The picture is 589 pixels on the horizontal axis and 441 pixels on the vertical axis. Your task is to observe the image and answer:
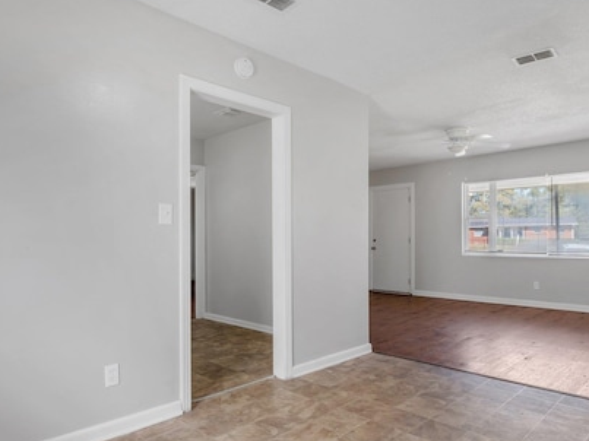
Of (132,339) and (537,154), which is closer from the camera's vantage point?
(132,339)

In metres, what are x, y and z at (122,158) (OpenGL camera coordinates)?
(-0.96, 0.34, -2.49)

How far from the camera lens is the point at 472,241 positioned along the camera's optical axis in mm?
6904

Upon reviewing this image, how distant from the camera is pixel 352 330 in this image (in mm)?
3749

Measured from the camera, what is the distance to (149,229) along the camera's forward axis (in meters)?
2.58

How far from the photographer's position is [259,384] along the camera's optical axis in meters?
3.13

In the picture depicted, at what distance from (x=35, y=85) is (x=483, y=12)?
2.50 metres

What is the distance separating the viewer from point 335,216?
364cm

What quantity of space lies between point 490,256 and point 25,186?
21.0ft

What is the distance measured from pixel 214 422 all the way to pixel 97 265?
1.14 meters

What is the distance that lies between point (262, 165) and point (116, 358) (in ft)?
9.72

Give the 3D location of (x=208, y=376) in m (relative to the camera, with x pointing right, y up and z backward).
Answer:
(-0.67, -1.25, -3.36)

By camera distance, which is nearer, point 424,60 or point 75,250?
point 75,250

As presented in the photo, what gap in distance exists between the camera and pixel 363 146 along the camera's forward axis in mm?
3921

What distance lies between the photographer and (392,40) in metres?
2.91

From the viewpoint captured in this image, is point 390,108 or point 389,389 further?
point 390,108

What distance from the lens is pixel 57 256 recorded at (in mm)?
2261

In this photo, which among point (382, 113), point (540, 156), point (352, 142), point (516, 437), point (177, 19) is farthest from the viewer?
point (540, 156)

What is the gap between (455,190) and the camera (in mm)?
7128

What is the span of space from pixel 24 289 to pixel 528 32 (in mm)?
3336

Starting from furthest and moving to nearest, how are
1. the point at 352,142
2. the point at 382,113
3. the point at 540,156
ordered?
the point at 540,156, the point at 382,113, the point at 352,142

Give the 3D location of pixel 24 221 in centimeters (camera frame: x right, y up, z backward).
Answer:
(-130, -1, -218)

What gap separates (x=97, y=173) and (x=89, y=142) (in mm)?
164
